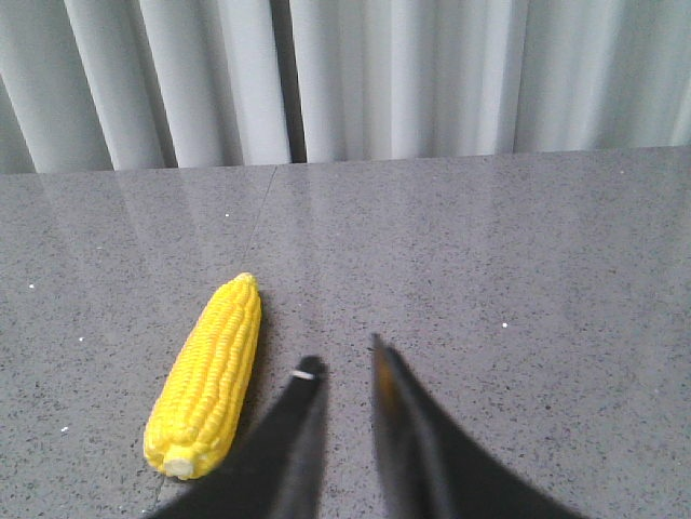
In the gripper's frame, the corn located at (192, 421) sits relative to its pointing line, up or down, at 0.124 meters down.
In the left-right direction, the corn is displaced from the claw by 0.087 meters to the left.
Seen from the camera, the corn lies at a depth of 0.297 meters.
